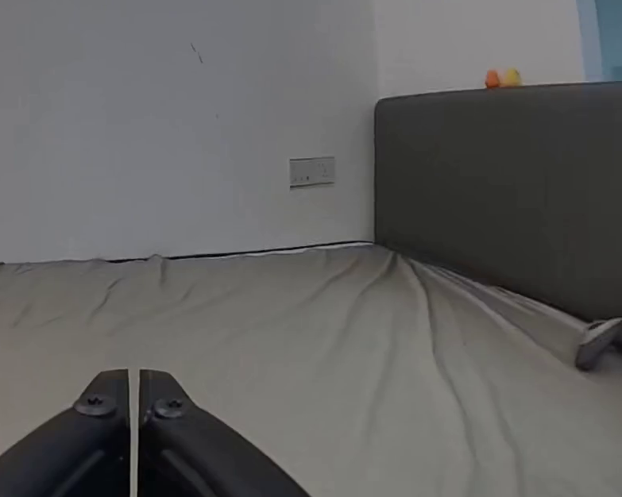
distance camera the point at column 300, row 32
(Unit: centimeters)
142.5 centimeters
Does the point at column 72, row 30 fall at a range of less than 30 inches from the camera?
No
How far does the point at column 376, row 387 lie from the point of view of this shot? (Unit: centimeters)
75.6 centimeters
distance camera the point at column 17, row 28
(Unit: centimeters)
99.2 centimeters
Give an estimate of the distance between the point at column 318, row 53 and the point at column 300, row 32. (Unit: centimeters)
9.5 centimeters
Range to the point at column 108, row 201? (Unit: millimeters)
1253 millimeters
